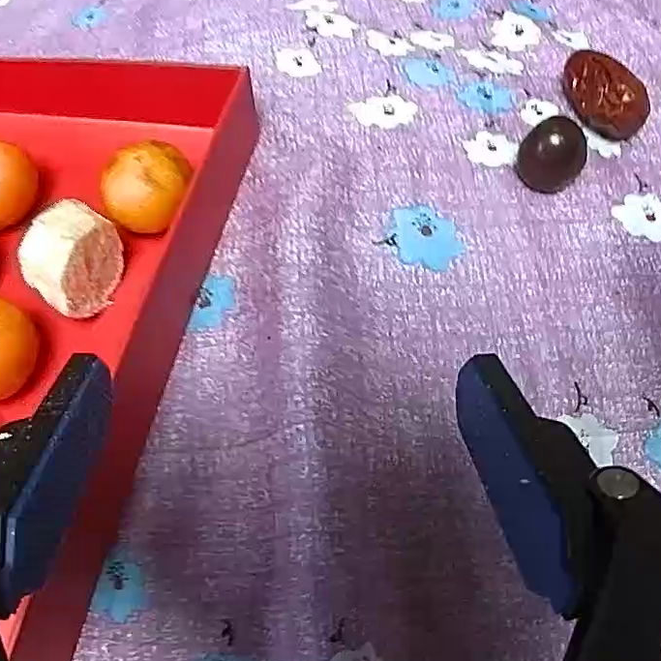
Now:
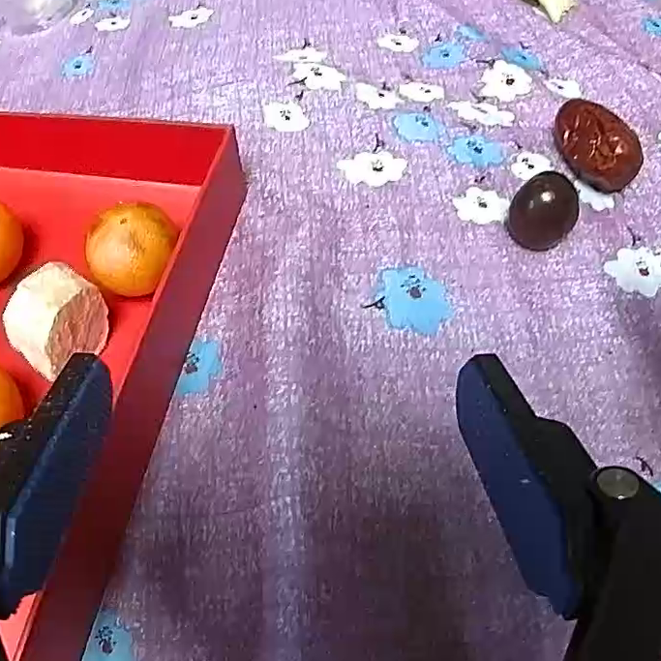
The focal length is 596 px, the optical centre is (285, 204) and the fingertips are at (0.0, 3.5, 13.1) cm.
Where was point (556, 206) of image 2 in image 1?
[564, 150]
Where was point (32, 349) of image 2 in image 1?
[47, 283]
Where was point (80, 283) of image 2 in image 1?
[96, 218]
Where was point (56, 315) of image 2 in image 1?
[72, 249]
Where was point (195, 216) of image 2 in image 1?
[208, 156]
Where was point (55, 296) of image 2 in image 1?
[71, 230]
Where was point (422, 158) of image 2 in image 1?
[432, 102]
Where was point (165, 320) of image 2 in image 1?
[178, 258]
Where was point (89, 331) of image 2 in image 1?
[104, 266]
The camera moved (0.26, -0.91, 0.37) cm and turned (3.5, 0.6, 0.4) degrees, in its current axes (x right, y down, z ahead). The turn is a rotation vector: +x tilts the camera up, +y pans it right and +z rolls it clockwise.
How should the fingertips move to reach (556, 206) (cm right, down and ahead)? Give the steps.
In image 1: (564, 150)
Lens distortion: too large to triangulate
Depth ~ 18.7 cm
Right of the camera ~ 9.2 cm
Down from the camera ~ 0.1 cm
From the fingertips = (right, down, depth) - fingertips = (9.2, 0.1, 18.7) - (0.0, 3.5, 13.1) = (9.2, -3.4, 5.6) cm
Between the fingers? no
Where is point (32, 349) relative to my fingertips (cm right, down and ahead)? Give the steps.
In image 1: (47, 283)
Lens distortion: too large to triangulate
Depth ~ 16.9 cm
Right of the camera ~ -7.9 cm
Down from the camera ~ 4.5 cm
From the fingertips = (right, down, depth) - fingertips = (-7.9, 4.5, 16.9) - (0.0, 3.5, 13.1) = (-7.9, 1.0, 3.8) cm
Between the fingers? no
